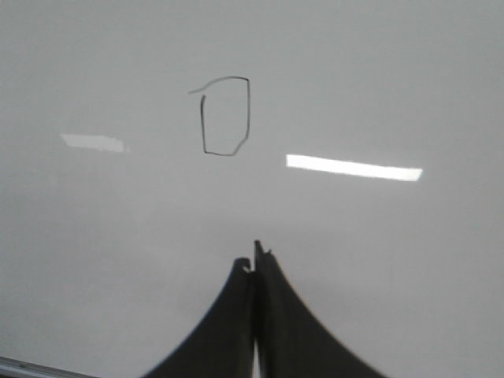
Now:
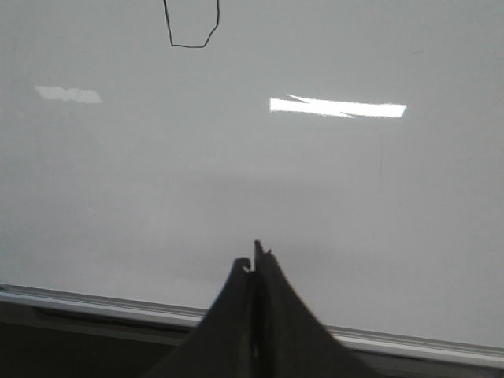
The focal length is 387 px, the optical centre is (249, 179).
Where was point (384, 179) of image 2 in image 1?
[397, 290]
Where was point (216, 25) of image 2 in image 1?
[245, 138]
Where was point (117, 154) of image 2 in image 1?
[147, 247]
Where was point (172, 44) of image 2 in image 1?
[205, 151]
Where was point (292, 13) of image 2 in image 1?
[314, 132]
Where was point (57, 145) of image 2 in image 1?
[93, 235]
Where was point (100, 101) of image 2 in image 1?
[137, 197]
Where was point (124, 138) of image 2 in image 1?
[155, 232]
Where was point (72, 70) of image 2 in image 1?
[115, 169]
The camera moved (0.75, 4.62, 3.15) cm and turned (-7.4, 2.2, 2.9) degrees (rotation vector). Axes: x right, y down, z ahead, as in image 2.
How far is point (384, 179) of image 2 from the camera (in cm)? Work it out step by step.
Same point in image 1: (397, 290)
Lens distortion: small
Corrected for the turn = (397, 290) rotated by (7.4, -2.2, -2.9) degrees = (380, 230)
Shift in y = 230 − 179 = 51 px
Pixels from centre = 230 − 179 = 51 px
Depth = (focal length × move down − pixels from centre × move ahead) ÷ shift = (387 × 4.62 − 51 × 3.15) ÷ 51 = (1787.94 − 160.65) ÷ 51 = 1627.29 ÷ 51 = 31.9 cm
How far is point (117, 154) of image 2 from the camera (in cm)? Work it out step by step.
Same point in image 1: (147, 247)
Lens distortion: small
Corrected for the turn = (147, 247) rotated by (7.4, -2.2, -2.9) degrees = (135, 202)
Shift in y = 202 − 154 = 48 px
Pixels from centre = 202 − 179 = 23 px
Depth = (focal length × move down − pixels from centre × move ahead) ÷ shift = (387 × 4.62 − 23 × 3.15) ÷ 48 = (1787.94 − 72.45) ÷ 48 = 1715.49 ÷ 48 = 35.7 cm
